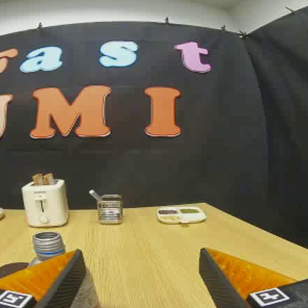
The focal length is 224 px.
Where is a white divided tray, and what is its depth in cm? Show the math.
Pixel: (181, 214)
Edges: (157, 215), (205, 213)
Size in the image = sqrt((205 - 157)**2 + (215 - 213)**2) = 48 px
Real size ~ 16.9 cm
Depth = focal length * real size / size in the image = 224 * 16.9 / 48 = 78.9 cm
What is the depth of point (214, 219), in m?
0.723
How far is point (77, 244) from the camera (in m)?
0.559
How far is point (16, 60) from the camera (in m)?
0.893
